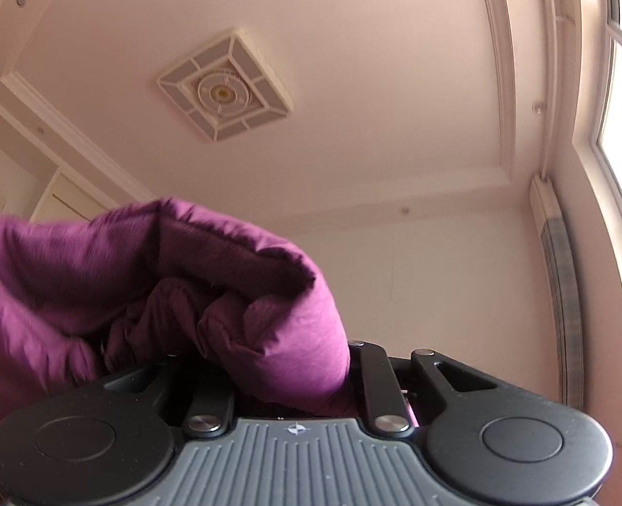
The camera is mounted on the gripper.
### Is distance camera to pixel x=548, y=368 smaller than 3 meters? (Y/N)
Y.

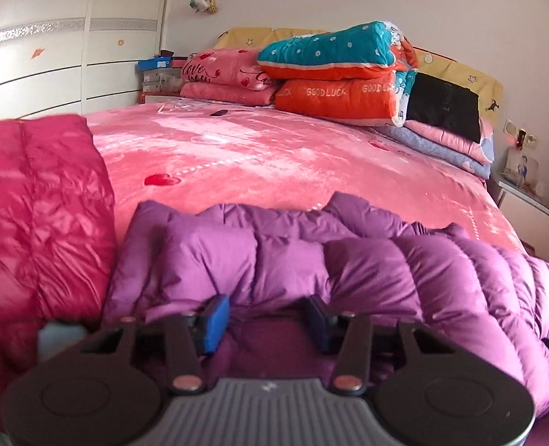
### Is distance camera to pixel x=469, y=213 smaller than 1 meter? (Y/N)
Y.

